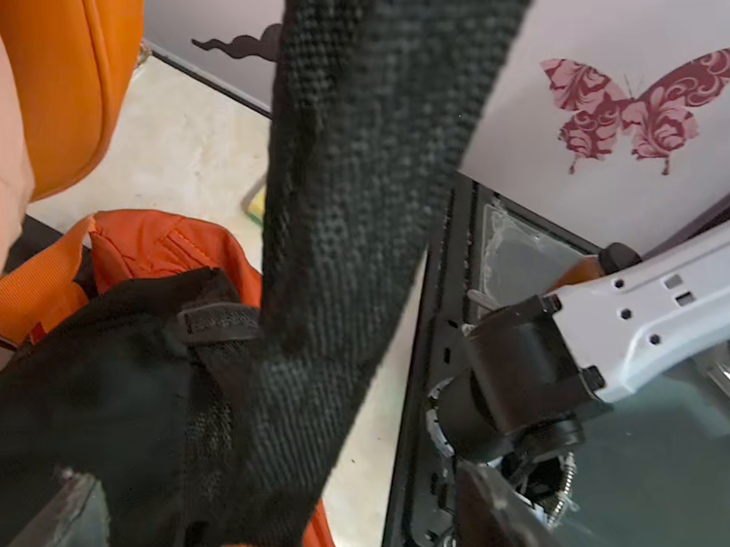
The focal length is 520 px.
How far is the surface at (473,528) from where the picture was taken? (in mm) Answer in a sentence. The surface at (473,528) is at a depth of 97 millimetres.
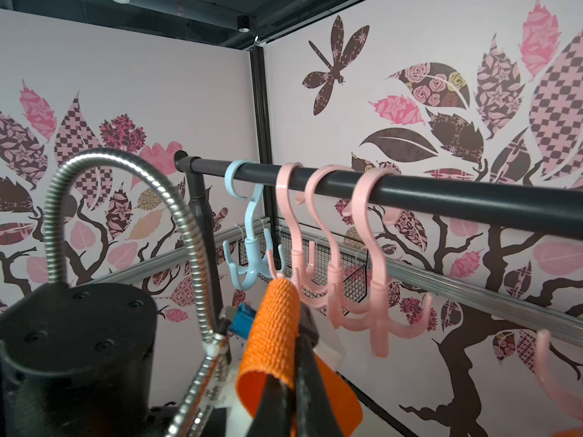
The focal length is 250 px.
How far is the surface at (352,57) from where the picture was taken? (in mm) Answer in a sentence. The surface at (352,57) is at a depth of 540 millimetres.
